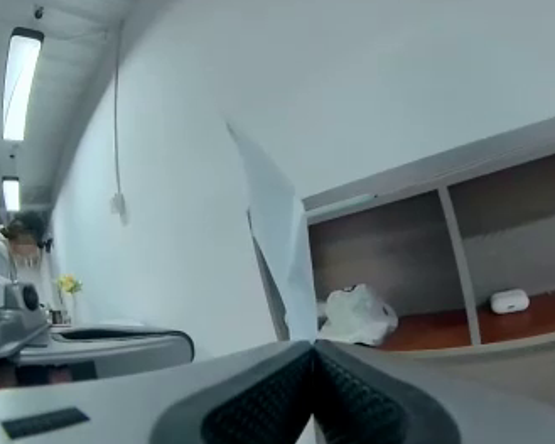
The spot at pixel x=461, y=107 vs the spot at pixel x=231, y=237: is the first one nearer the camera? Yes
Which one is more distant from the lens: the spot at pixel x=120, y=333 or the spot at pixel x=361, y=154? The spot at pixel x=361, y=154 is deeper.
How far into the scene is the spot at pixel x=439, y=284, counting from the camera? About 37.6 cm from the camera.
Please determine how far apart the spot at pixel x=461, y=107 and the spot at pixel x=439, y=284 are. Best guess: 30.9 cm.
